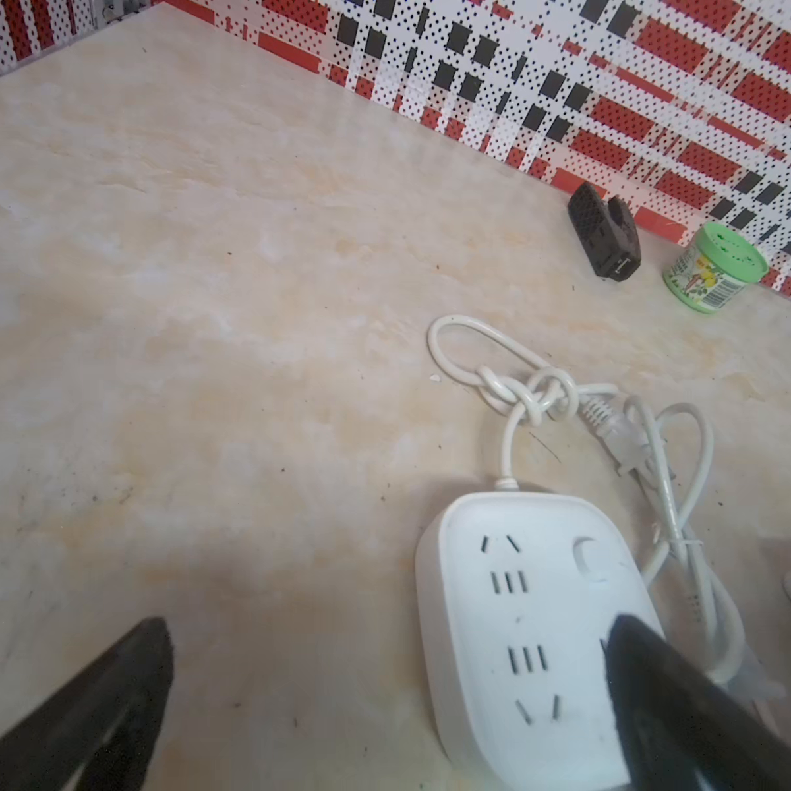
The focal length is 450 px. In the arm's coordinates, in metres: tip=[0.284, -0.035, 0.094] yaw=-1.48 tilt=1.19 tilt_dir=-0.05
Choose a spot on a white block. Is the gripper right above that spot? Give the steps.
White block: pixel (519, 617)
Where the gripper would land: (307, 706)
Offset right in the picture ≈ 0.073 m
Offset up in the picture ≈ 0.025 m
Picture right, in the arm's axes = (cos(yaw), sin(yaw)) = (cos(-1.48), sin(-1.48)) = (0.091, -0.996)
Picture up, in the arm's axes = (-sin(yaw), cos(yaw)) = (0.996, 0.091)
Move = offset right × picture right + offset up × picture up = 0.073 × (0.091, -0.996) + 0.025 × (0.996, 0.091) = (0.032, -0.070) m
Target = tip + move = (0.284, -0.035) + (0.032, -0.070) = (0.316, -0.105) m
Length of the move = √(0.032² + (-0.070)²) = 0.077 m
Lined up (within 0.02 m)? 0.077 ≥ 0.02, so no
